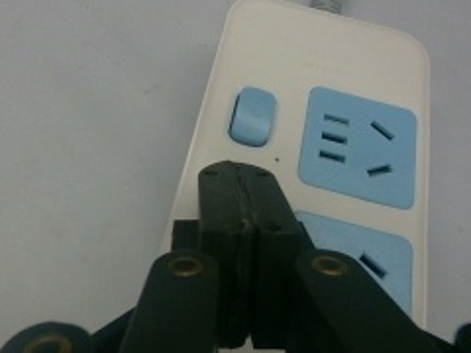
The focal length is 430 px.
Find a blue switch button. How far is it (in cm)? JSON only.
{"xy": [252, 120], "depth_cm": 12.3}
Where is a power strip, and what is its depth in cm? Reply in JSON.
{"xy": [316, 104], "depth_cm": 12.9}
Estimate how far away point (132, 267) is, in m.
0.14
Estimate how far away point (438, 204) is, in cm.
15.3
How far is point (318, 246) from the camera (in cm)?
11.2
